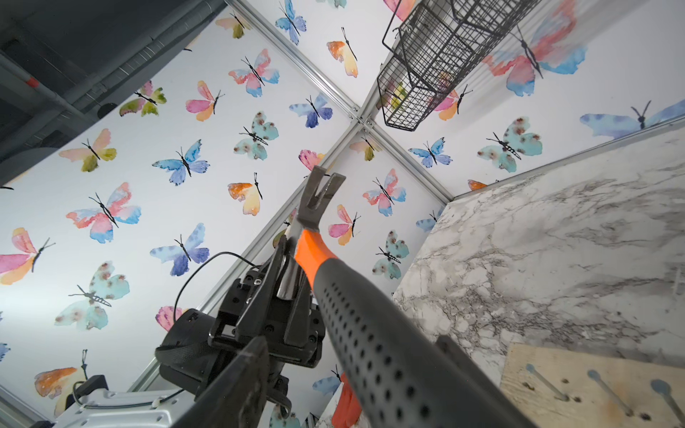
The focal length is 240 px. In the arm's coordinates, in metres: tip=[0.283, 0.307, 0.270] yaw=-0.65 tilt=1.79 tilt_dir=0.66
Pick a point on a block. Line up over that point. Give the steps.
Block: at (555, 359)
Going straight down, the gripper lands: below the picture
Error right in the picture: about 0.058 m
Error up in the picture: about 0.136 m
Picture right, in the arm's axes = (cos(yaw), sin(yaw)) = (cos(-0.65), sin(-0.65)) = (0.796, -0.605)
Picture up, in the arm's axes = (-sin(yaw), cos(yaw)) = (0.605, 0.796)
Move = error right * picture right + error up * picture up = 0.058 * (0.796, -0.605) + 0.136 * (0.605, 0.796) = (0.128, 0.073) m
New position = tip + move = (0.283, 0.307) + (0.128, 0.073) = (0.411, 0.380) m
Distance to move = sqrt(0.128^2 + 0.073^2) = 0.147 m
Already lined up (within 0.02 m)? 0.147 >= 0.02, so no
